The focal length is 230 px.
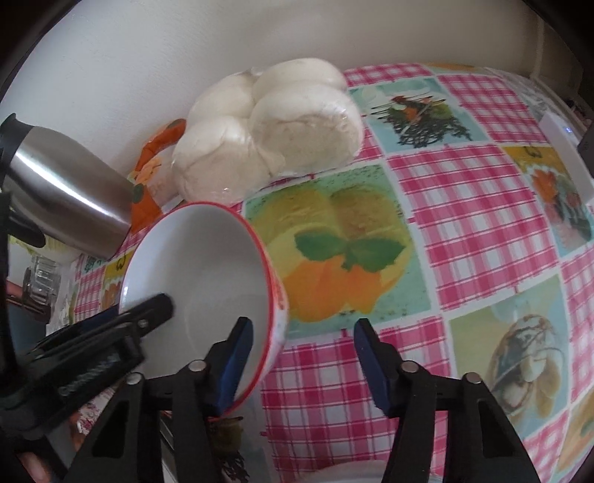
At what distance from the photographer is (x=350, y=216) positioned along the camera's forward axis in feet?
0.49

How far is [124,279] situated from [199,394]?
10.2cm

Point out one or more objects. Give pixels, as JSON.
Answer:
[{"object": "white charger", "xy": [564, 145]}, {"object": "steel thermos jug", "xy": [71, 197]}]

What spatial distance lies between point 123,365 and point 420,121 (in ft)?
0.91

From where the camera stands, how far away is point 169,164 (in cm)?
18.7

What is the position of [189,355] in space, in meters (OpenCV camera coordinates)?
(-0.082, 0.069, 0.143)

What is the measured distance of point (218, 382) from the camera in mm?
69

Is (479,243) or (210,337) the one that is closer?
(479,243)

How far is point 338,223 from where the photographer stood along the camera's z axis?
15.2 cm

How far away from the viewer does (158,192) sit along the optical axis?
18.3 centimetres

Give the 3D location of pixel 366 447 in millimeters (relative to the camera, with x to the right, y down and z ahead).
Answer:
(41, 116, 103)

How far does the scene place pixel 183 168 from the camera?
13.2 centimetres

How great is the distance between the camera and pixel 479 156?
0.14 m

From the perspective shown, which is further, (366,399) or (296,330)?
(296,330)

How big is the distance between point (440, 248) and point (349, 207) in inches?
2.68

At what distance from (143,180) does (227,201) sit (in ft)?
0.35

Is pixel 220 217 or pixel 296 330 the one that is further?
pixel 296 330

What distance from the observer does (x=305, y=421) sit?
12.0 centimetres
